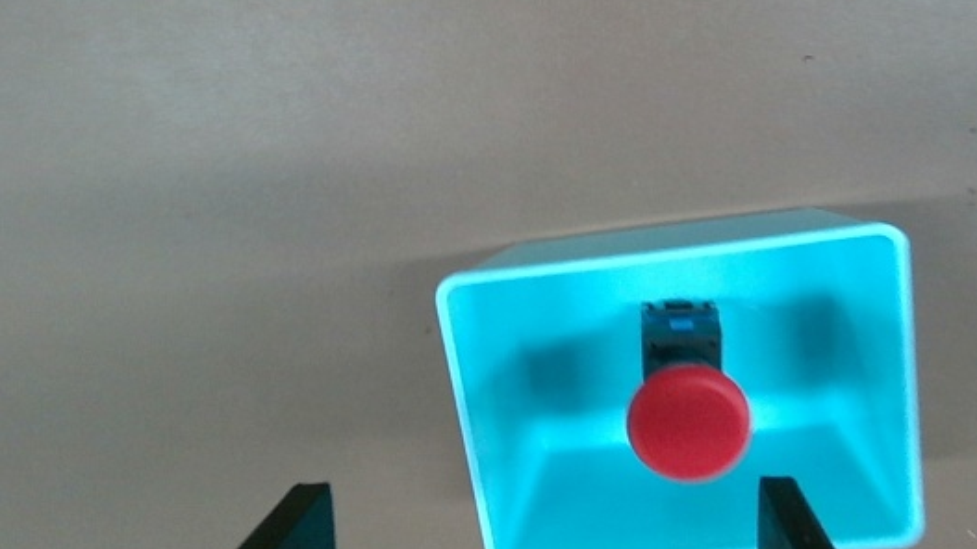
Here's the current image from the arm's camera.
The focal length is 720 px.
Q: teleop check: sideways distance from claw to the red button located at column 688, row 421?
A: Right 38 mm
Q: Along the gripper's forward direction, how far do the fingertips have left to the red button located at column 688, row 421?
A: ~53 mm
